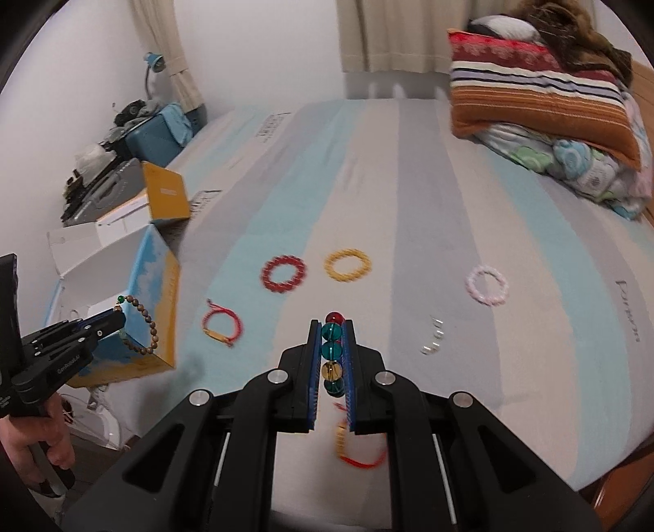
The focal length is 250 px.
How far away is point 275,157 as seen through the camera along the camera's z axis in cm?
72.6

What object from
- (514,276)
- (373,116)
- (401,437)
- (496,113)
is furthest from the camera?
(373,116)

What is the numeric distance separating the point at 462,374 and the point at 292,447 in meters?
0.218

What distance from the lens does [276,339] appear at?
12.85 inches

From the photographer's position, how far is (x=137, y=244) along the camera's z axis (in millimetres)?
376

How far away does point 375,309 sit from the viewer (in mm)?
338

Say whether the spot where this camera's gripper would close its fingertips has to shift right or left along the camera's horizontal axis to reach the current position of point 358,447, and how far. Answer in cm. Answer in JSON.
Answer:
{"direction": "right", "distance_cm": 2.6}

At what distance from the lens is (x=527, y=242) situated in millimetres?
376

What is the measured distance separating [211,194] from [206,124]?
925mm

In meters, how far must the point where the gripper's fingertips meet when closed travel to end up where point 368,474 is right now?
0.203

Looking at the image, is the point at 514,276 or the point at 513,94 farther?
the point at 513,94

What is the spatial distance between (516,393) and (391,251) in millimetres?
290

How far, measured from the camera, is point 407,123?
776mm

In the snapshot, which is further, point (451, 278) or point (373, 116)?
point (373, 116)

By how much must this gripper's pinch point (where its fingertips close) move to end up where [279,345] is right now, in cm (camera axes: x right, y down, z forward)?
(-7.4, 6.8, 19.1)

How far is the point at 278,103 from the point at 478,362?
1.327 meters

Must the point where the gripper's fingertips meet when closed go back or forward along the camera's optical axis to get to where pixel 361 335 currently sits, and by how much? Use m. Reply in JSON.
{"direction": "forward", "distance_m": 0.186}

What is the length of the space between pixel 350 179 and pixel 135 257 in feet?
1.679

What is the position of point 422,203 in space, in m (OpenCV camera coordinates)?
(0.181, -0.129, 0.483)

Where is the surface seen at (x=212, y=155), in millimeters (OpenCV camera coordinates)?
(-483, -441, 848)

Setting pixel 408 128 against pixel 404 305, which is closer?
pixel 404 305

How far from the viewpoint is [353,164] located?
62.8 centimetres

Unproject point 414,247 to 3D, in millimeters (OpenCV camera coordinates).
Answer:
(134, -32, 403)

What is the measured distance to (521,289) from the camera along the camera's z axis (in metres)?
0.315

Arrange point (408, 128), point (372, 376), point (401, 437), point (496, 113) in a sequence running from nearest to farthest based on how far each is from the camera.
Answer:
1. point (401, 437)
2. point (372, 376)
3. point (496, 113)
4. point (408, 128)

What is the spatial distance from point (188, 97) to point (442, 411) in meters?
1.504

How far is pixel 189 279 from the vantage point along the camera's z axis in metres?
0.422
